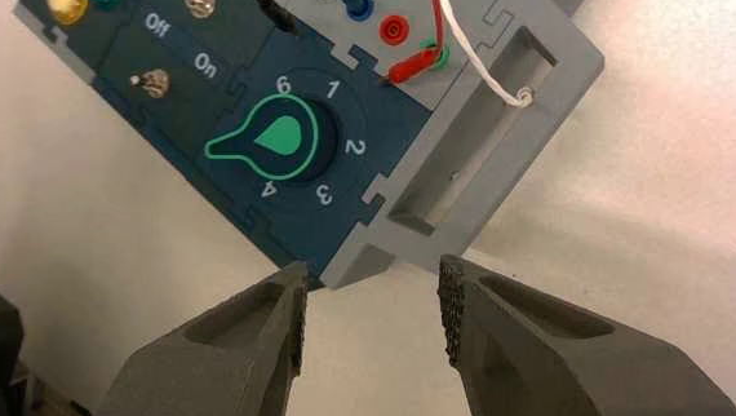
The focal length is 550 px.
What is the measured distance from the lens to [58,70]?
46.8 centimetres

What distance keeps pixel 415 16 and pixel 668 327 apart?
0.21m

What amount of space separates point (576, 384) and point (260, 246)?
0.23 metres

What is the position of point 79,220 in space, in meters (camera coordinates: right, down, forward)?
(-0.249, 0.010, 0.463)

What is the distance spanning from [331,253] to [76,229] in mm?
302

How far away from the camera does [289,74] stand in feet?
0.92

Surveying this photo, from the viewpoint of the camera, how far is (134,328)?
0.44 meters

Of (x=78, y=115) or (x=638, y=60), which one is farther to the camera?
(x=78, y=115)

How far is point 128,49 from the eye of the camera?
1.065ft

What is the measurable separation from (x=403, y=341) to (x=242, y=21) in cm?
21.5

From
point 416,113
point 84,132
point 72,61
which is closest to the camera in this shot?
point 416,113

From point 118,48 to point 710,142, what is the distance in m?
0.34

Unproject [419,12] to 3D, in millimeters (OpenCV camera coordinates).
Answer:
(24, -92, 253)

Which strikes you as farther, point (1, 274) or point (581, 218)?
point (1, 274)

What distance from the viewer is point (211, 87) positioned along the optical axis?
301 millimetres

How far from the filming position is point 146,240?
1.419ft

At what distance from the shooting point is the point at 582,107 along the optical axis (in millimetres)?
307

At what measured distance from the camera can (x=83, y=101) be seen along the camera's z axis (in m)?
0.46

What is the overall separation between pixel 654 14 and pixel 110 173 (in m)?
0.40

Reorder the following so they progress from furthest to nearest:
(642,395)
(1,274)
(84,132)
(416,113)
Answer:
(1,274), (84,132), (416,113), (642,395)

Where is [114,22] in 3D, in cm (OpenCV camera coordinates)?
(-15.8, -11.6, 32.9)

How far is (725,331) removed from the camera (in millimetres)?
284
